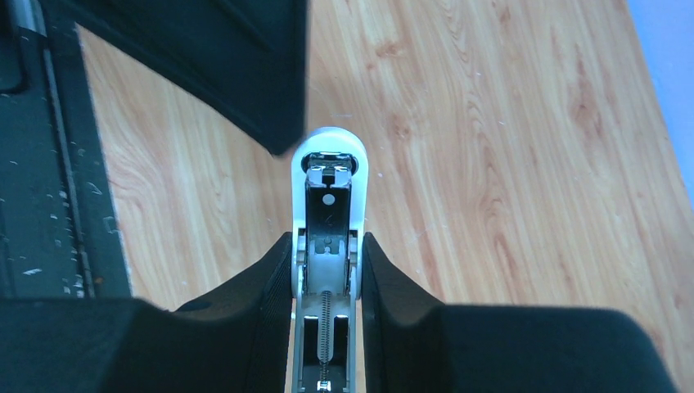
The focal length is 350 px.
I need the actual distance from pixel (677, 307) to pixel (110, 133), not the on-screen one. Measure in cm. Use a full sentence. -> A straight line from pixel (677, 307) to pixel (110, 133) would be 68.9 centimeters long.
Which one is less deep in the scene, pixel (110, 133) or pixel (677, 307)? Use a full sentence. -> Between pixel (110, 133) and pixel (677, 307), the lens is nearest to pixel (110, 133).
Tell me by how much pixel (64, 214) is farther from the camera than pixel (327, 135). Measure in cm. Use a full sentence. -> Compared with pixel (327, 135), pixel (64, 214) is farther from the lens by 15.1 centimeters.
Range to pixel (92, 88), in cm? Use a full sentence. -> The distance from the camera to pixel (92, 88) is 28.8 centimeters.
